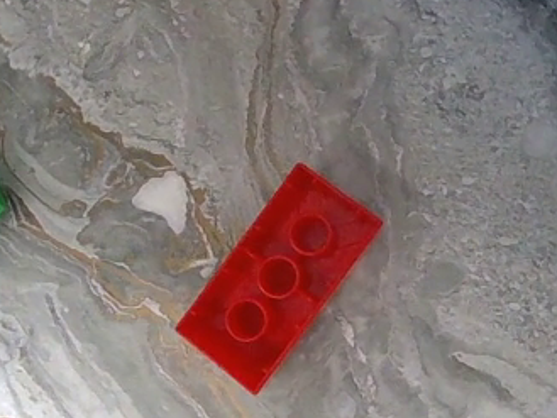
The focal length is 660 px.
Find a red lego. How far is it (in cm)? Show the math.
Location: (298, 249)
Endpoints: (215, 363), (341, 193)
Size in the image = sqrt((341 - 215)**2 + (363 - 193)**2) = 212 px
Physical size ~ 6.3 cm
Distance = focal length * physical size / size in the image = 660 * 6.3 / 212 = 19.6 cm
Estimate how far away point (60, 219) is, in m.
0.235
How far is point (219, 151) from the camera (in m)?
0.229
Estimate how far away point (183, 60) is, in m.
0.236
